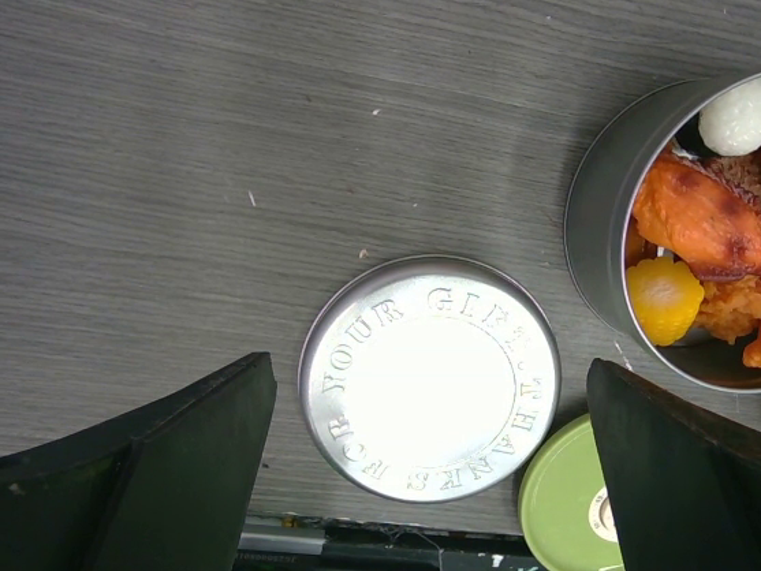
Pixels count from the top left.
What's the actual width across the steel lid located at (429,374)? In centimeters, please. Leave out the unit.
13.0
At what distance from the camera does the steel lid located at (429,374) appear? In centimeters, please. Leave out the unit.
26.4
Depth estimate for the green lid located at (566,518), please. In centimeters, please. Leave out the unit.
30.0
